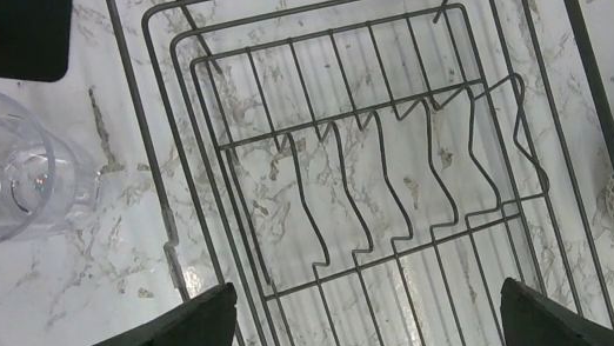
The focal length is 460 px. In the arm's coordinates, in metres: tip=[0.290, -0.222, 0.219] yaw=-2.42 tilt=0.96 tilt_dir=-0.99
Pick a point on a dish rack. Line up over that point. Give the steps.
Dish rack: pixel (348, 112)
Where the gripper would land: (317, 280)
Error right in the image ~ 0.023 m
Error up in the image ~ 0.129 m
Image right, in the arm's axes = (cos(yaw), sin(yaw)) = (cos(-2.42), sin(-2.42)) = (-0.751, -0.661)
Image up, in the arm's axes = (-sin(yaw), cos(yaw)) = (0.661, -0.751)
Move = error right * image right + error up * image up = 0.023 * (-0.751, -0.661) + 0.129 * (0.661, -0.751) = (0.068, -0.112) m
New position = tip + move = (0.290, -0.222) + (0.068, -0.112) = (0.358, -0.334) m
Length of the move = sqrt(0.068**2 + (-0.112)**2) = 0.131 m
Lined up before the move (within 0.02 m)? 0.131 >= 0.02, so no
